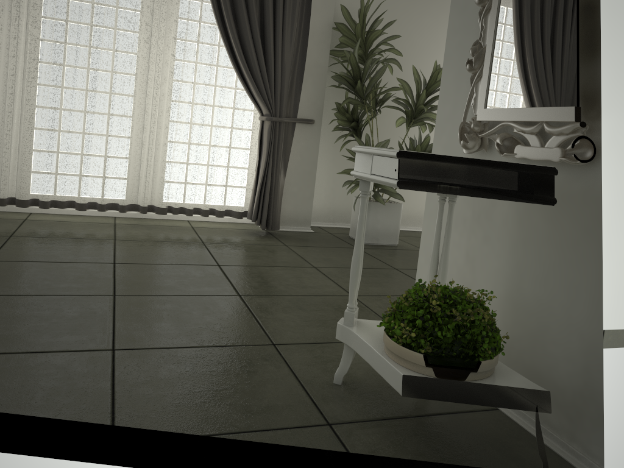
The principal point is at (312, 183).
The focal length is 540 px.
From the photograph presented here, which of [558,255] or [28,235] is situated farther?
[28,235]

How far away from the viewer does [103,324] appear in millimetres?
2109

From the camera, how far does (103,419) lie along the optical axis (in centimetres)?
145

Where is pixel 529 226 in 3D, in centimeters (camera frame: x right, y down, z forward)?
(70, 14, 173)

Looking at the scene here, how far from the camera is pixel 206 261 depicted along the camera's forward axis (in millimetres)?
3268

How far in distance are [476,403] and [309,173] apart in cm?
334

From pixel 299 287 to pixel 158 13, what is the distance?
8.06 feet

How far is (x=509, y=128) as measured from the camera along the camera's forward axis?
1.85m

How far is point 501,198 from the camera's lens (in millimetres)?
1550

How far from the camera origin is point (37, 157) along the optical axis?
12.9ft

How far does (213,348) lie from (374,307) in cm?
99

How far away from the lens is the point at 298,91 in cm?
437

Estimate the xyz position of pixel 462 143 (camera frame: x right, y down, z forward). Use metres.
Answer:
(0.55, -0.14, 1.96)

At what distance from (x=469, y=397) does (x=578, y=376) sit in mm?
322

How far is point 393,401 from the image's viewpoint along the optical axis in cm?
173

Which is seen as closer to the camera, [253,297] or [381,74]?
[253,297]

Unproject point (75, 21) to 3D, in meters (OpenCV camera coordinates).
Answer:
(-1.71, -1.17, 3.89)

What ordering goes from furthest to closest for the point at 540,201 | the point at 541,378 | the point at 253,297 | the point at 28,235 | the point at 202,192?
the point at 202,192
the point at 28,235
the point at 253,297
the point at 541,378
the point at 540,201

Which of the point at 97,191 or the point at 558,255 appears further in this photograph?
the point at 97,191

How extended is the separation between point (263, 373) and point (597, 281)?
3.54 ft

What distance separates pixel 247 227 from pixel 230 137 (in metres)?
0.80

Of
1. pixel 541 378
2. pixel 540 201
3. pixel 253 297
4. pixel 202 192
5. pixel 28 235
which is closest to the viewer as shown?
pixel 540 201

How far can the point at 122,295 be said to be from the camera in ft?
8.11
